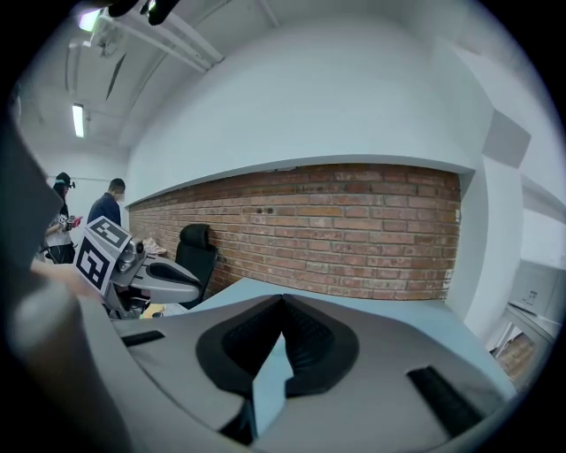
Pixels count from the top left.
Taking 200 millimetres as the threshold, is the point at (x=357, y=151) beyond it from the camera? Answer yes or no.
yes
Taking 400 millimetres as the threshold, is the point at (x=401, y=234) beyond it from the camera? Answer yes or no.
yes
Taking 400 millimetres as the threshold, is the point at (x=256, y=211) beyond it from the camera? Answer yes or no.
yes
